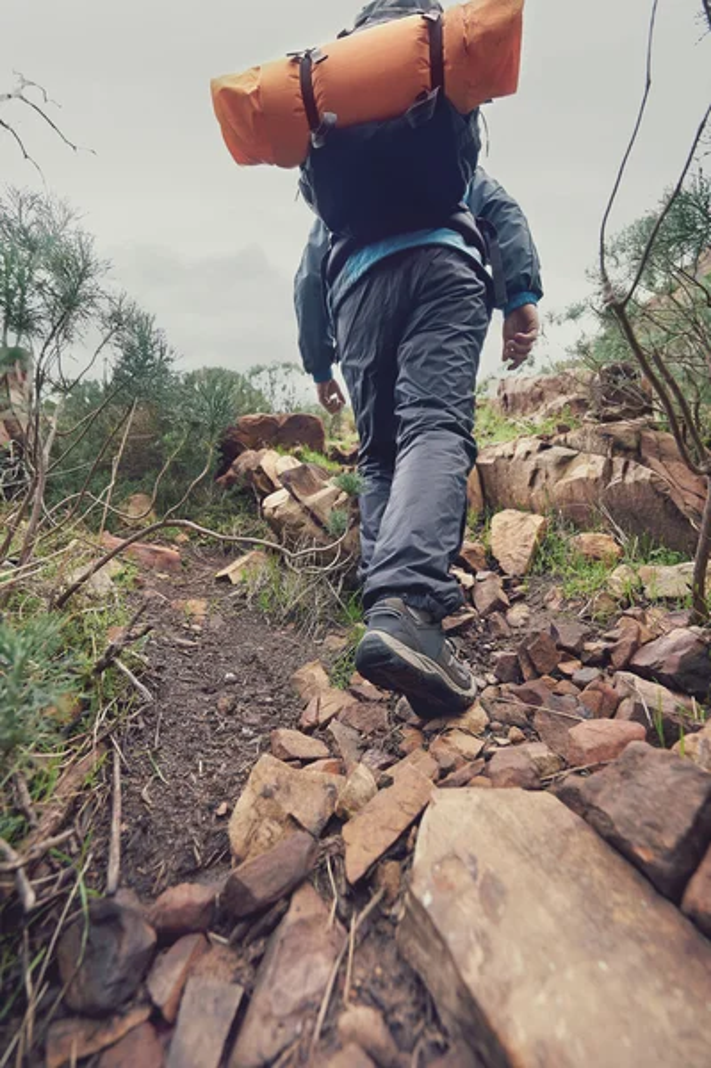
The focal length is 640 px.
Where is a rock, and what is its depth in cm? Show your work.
Location: (104, 958)
Opposite edges: (81, 1011), (127, 908)
Size in the image = sqrt((127 - 81)**2 + (1011 - 908)**2) = 113 px
Real size ~ 12.1 cm
Depth = focal length * real size / size in the image = 640 * 12.1 / 113 = 68.5 cm
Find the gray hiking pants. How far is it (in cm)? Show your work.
Location: (414, 417)
Opposite edges: (414, 606), (417, 250)
Size in the image = sqrt((417 - 414)**2 + (606 - 250)**2) = 356 px
Real size ~ 73.4 cm
Depth = focal length * real size / size in the image = 640 * 73.4 / 356 = 132.0 cm
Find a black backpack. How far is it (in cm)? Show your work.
Location: (389, 162)
Opposite edges: (310, 205), (474, 114)
Size in the image = sqrt((474 - 310)**2 + (205 - 114)**2) = 188 px
Real size ~ 36.8 cm
Depth = focal length * real size / size in the image = 640 * 36.8 / 188 = 125.3 cm
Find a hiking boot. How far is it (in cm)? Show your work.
Location: (414, 661)
Opposite edges: (367, 613), (464, 711)
Size in the image = sqrt((464 - 367)**2 + (711 - 613)**2) = 138 px
Real size ~ 22.7 cm
Depth = focal length * real size / size in the image = 640 * 22.7 / 138 = 105.3 cm
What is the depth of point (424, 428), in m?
1.272
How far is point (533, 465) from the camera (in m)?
2.160
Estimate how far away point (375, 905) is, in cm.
74.1
